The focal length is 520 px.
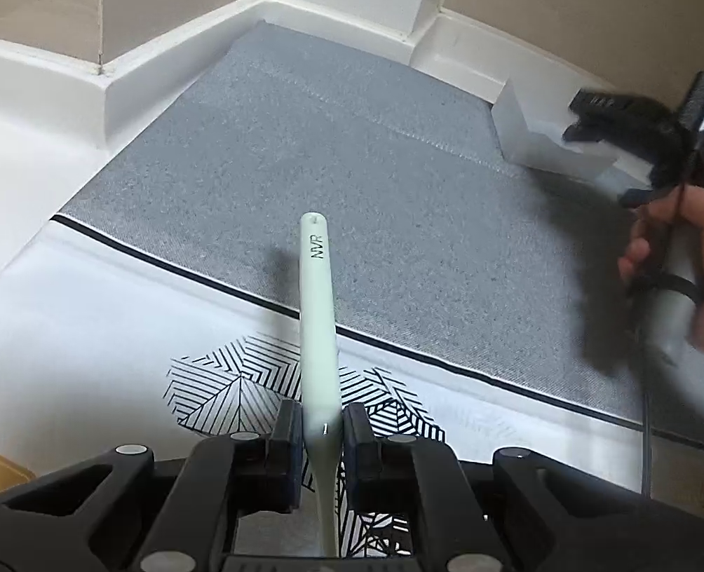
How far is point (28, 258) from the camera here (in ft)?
0.766

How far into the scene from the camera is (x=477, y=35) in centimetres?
53.6

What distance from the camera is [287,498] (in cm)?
9.9

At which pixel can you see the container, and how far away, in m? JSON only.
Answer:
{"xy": [538, 141], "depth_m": 0.396}

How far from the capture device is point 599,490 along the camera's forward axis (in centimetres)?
7.9

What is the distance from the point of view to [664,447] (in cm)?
26.4

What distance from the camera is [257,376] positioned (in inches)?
8.93

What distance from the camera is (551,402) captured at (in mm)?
264

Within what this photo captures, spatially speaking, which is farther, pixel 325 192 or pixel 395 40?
pixel 395 40

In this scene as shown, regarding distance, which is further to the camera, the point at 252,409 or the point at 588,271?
the point at 588,271

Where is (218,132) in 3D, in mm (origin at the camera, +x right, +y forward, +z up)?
(-90, 336, 104)

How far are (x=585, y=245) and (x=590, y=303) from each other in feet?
0.197

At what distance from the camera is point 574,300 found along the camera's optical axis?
0.323m

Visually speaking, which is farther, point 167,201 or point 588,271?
point 588,271

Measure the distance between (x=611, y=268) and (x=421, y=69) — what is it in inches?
11.33

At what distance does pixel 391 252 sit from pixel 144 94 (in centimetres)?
20.2

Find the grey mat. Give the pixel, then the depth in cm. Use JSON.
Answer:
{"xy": [336, 157], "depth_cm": 35.1}

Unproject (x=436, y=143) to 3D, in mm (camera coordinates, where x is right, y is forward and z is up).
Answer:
(66, 393, 110)

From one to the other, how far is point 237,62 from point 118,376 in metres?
0.285

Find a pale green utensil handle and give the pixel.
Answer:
[317, 311]
